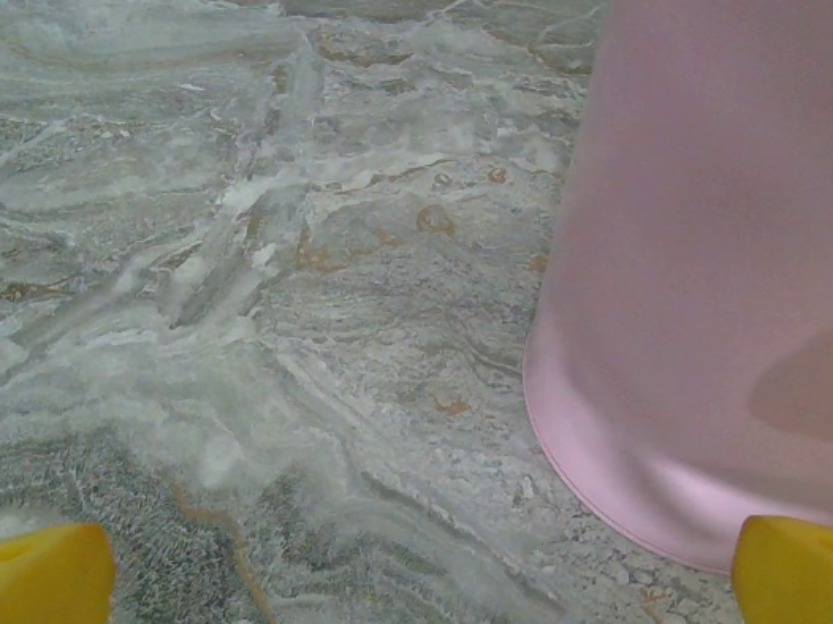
Along the approach direction, how far is the pink cup at (735, 258) past the fingertips? Measure in centimeters. 1.3 cm.
Gripper-to-pink cup at (735, 258) alignment offset, please. Measure in centimeters. Right 4.4 cm / up 4.2 cm.
